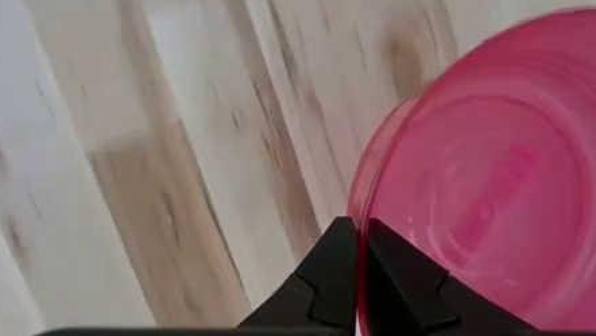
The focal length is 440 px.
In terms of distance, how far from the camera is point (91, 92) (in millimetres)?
193

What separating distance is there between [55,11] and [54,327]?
138 millimetres

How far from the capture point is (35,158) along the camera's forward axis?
19.2cm

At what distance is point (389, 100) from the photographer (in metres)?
0.214

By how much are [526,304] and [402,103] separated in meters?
0.110

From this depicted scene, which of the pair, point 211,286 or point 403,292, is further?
point 211,286

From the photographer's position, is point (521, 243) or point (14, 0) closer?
point (521, 243)

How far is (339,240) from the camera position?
9.0cm

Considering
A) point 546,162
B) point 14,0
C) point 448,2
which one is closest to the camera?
point 546,162

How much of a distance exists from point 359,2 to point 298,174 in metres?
0.087

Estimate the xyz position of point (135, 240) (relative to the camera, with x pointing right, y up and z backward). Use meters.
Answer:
(-0.074, -0.033, -0.202)

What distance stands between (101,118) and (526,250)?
7.00 inches

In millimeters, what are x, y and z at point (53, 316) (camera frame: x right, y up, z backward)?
(-109, -67, -199)

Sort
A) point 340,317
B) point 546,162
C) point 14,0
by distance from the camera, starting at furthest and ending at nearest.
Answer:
point 14,0 → point 546,162 → point 340,317

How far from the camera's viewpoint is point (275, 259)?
213mm

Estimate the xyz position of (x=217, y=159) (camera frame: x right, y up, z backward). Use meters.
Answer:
(-0.037, 0.004, -0.204)

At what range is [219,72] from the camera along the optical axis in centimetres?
20.1

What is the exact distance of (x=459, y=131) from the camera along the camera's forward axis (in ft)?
0.442

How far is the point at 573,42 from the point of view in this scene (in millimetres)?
113

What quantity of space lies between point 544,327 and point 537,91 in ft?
0.254

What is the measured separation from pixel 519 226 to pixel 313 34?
0.405 feet

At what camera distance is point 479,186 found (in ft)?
0.457

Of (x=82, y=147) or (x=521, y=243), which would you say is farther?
(x=82, y=147)
